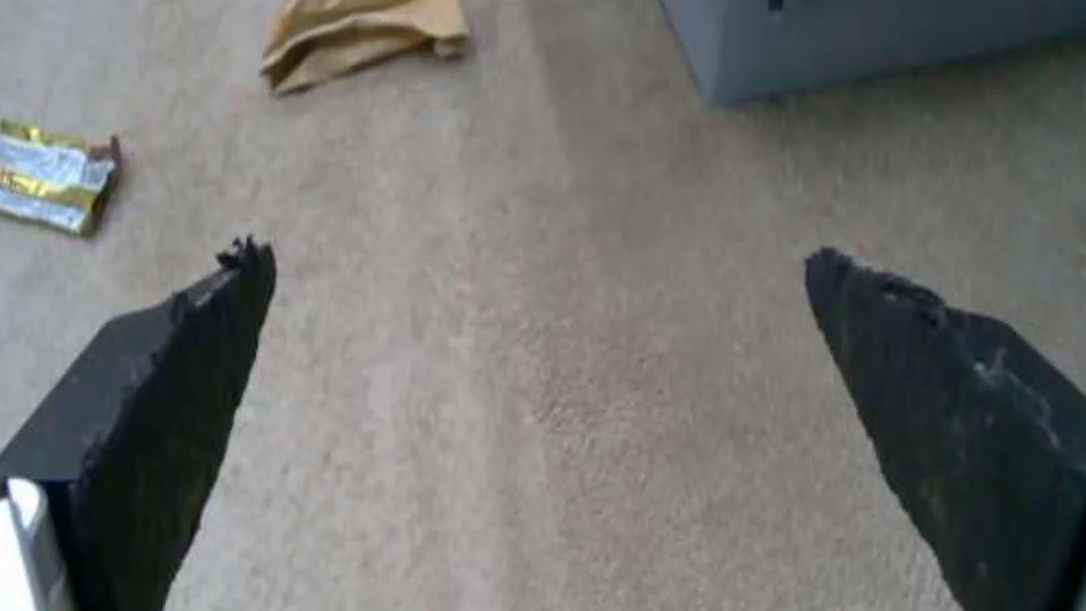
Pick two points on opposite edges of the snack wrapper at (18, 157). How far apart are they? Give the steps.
True size ≈ 7.7 cm
Opposite edges: (5, 214), (26, 126)
Apparent size = √((26 - 5)² + (214 - 126)²) = 90 px
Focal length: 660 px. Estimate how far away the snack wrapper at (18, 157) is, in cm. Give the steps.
Depth = focal length × true size / apparent size = 660 × 7.7 / 90 = 56.5 cm
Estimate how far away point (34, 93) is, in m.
0.63
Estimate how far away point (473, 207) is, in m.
0.49
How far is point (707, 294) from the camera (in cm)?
43.4
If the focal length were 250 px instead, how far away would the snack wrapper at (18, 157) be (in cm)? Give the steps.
Depth = focal length × true size / apparent size = 250 × 7.7 / 90 = 21.4 cm
